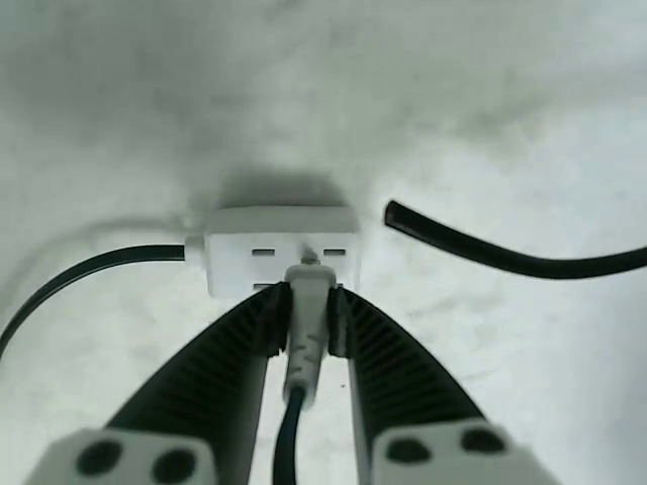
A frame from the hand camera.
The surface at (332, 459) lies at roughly 19.8 cm from the camera.
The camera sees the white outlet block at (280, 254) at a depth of 13.8 cm.
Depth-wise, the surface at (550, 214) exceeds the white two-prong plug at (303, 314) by 3.2 cm.
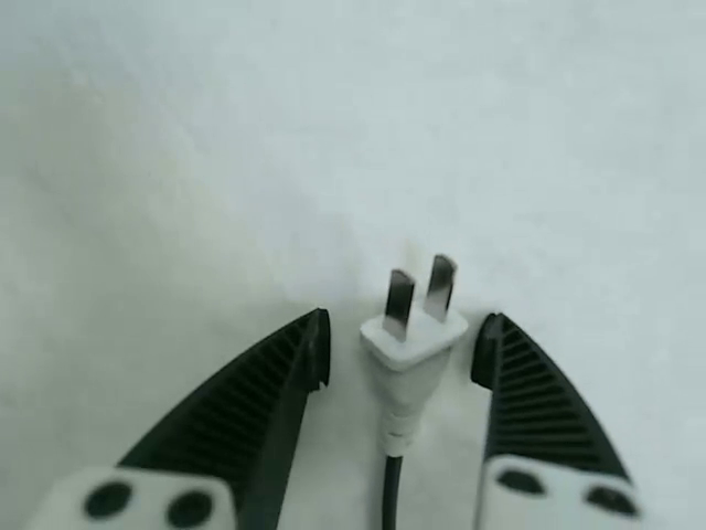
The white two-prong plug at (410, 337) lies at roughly 12.0 cm from the camera.
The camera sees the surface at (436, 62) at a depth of 11.6 cm.
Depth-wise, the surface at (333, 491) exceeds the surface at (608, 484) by 6.3 cm.
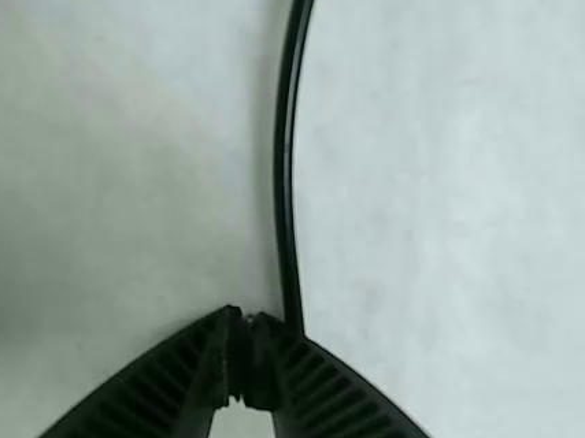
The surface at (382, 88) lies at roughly 11.9 cm from the camera.
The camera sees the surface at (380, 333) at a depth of 13.7 cm.
